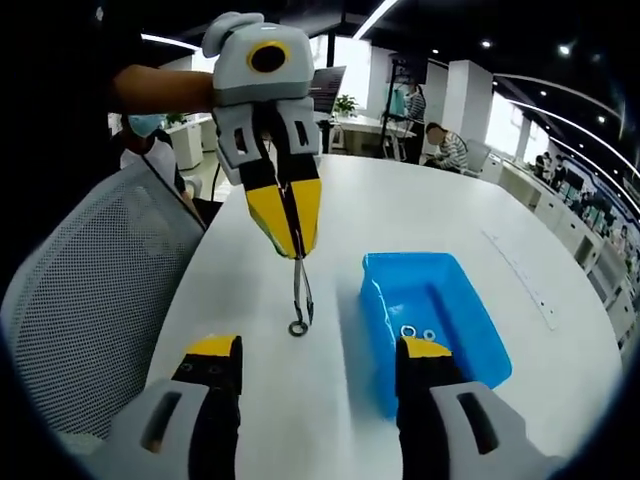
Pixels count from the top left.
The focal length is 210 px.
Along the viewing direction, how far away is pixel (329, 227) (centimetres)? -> around 34.7 cm
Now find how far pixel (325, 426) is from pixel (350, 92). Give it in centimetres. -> around 440.3 cm
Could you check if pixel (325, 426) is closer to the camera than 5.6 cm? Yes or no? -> no
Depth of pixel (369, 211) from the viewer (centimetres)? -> around 40.0 cm
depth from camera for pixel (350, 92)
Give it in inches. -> around 128.0 in
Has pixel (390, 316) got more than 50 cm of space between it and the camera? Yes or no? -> no
